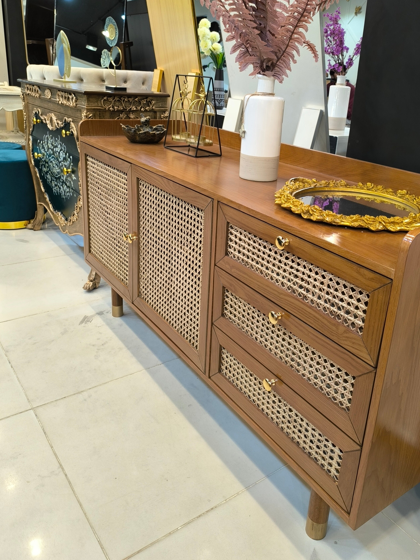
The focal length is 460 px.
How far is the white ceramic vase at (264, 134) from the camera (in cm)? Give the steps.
Opposite edges: (266, 76), (256, 180)
True size ≈ 34.7 cm
Size in pixels = √((266 - 256)² + (180 - 76)²) = 104 px
Distance from the camera = focal length × true size / size in pixels = 460 × 34.7 / 104 = 153.5 cm
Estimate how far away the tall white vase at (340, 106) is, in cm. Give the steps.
Opposite edges: (341, 75), (334, 130)
True size ≈ 21.0 cm
Size in pixels = √((341 - 334)² + (130 - 75)²) = 55 px
Distance from the camera = focal length × true size / size in pixels = 460 × 21.0 / 55 = 175.6 cm
